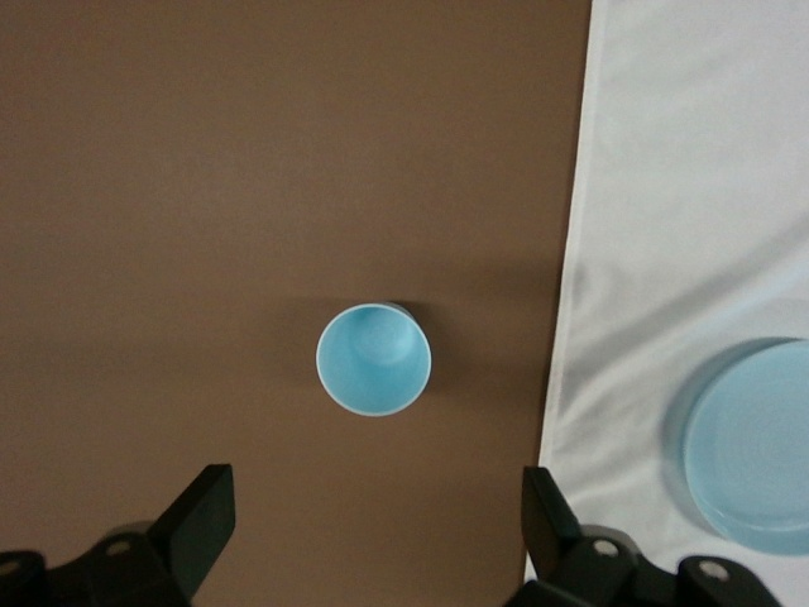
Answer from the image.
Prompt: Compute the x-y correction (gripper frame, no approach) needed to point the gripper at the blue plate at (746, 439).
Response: You'd move 29.2 cm right and 6.8 cm down.

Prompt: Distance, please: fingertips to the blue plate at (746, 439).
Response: About 38.3 cm straight-line.

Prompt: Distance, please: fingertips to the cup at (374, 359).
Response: About 24.0 cm straight-line.

